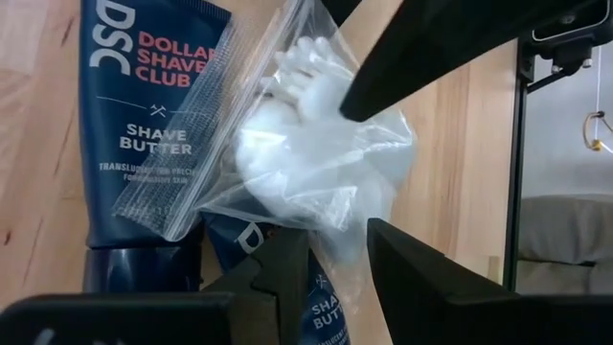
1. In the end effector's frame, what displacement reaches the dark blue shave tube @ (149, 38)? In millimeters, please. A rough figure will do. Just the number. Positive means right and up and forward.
[-60, 63, 8]
